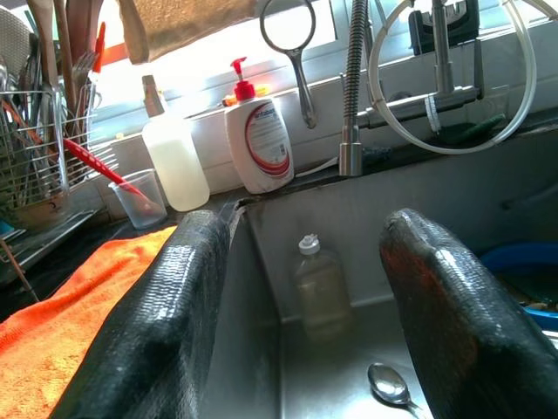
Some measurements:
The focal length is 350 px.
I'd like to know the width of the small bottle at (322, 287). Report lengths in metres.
0.075 metres

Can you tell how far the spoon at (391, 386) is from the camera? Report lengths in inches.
16.6 inches

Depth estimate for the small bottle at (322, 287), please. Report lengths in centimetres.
49.8 centimetres

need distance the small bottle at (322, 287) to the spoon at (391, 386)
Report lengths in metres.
0.150 metres

